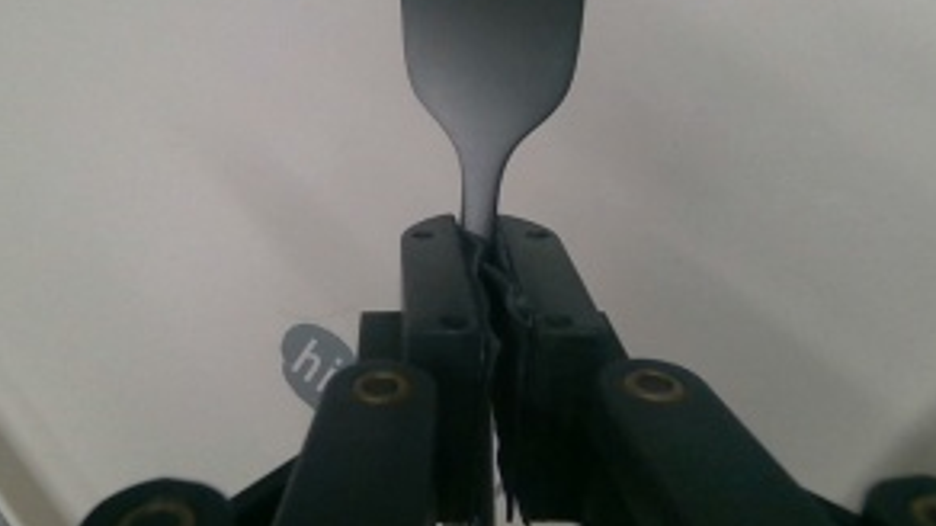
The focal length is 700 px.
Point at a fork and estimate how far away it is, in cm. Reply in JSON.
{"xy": [495, 24], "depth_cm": 9.8}
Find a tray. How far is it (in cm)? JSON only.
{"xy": [59, 168], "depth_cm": 21.5}
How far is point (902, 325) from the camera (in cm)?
15.9
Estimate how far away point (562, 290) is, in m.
0.083
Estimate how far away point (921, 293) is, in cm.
15.9
